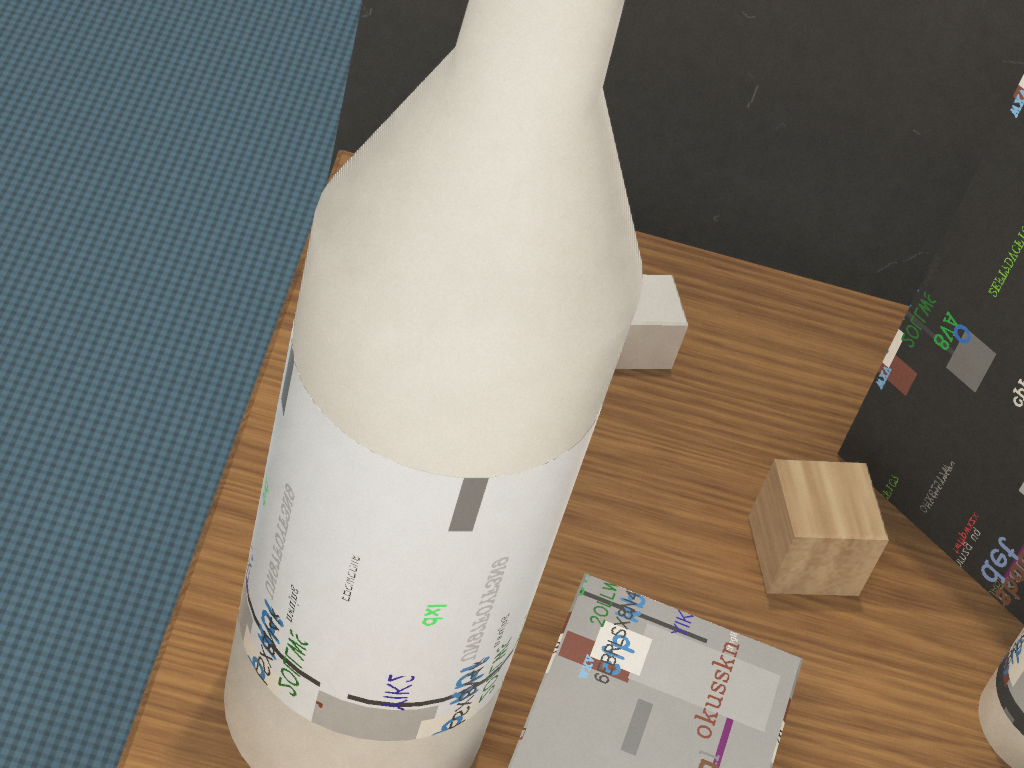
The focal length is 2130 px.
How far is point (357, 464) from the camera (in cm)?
48.8
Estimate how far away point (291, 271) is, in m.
1.722
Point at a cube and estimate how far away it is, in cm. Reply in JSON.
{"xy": [817, 527], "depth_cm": 65.7}
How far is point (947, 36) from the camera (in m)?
0.790
